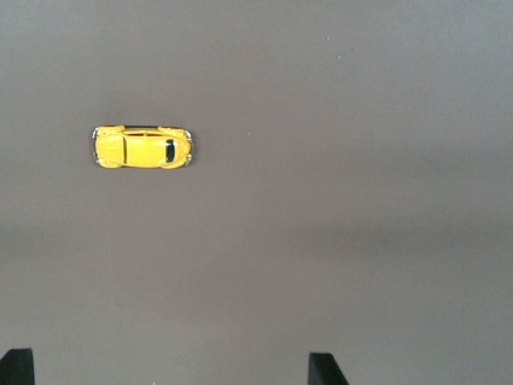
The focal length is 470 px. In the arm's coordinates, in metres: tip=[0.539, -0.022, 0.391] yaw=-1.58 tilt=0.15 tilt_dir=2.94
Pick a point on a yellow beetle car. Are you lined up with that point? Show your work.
Yellow beetle car: at (139, 147)
Where the gripper would land: (202, 154)
Gap right in the image: about -0.066 m
Gap up in the image: about 0.015 m
Image right, in the arm's axes = (cos(yaw), sin(yaw)) = (cos(-1.58), sin(-1.58)) = (-0.009, -1.000)
Image up, in the arm's axes = (-sin(yaw), cos(yaw)) = (1.000, -0.009)
Move = gap right * image right + gap up * image up = -0.066 * (-0.009, -1.000) + 0.015 * (1.000, -0.009) = (0.016, 0.066) m
Goal = tip + move = (0.539, -0.022) + (0.016, 0.066) = (0.555, 0.044) m
Distance to move = sqrt(0.016^2 + 0.066^2) = 0.068 m
Lined up (within 0.02 m)? 0.068 >= 0.02, so no
